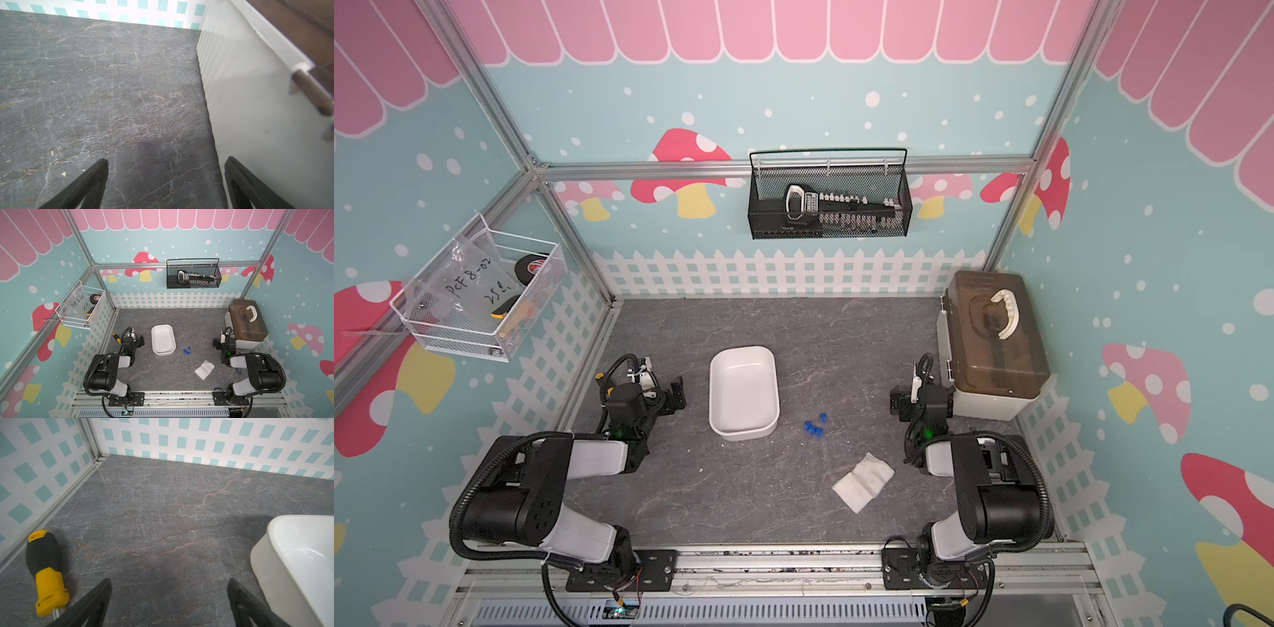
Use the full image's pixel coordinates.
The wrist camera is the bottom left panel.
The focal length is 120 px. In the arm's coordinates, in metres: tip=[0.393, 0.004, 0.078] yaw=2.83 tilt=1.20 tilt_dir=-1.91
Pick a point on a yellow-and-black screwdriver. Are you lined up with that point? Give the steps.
Yellow-and-black screwdriver: pixel (45, 562)
Where the gripper would land, going straight down: (164, 601)
Offset right in the image ≈ -0.148 m
Offset up in the image ≈ 0.032 m
Image right, in the arm's axes = (cos(yaw), sin(yaw)) = (cos(2.83), sin(2.83)) = (-0.952, 0.307)
Image up, in the arm's axes = (-sin(yaw), cos(yaw)) = (-0.307, -0.952)
Move = offset right × image right + offset up × image up = -0.148 × (-0.952, 0.307) + 0.032 × (-0.307, -0.952) = (0.131, -0.076) m
Target = tip + move = (0.393, 0.004) + (0.131, -0.076) = (0.524, -0.072) m
Distance to move = √(0.131² + (-0.076)²) = 0.151 m
Lined up (within 0.02 m)? 0.151 ≥ 0.02, so no
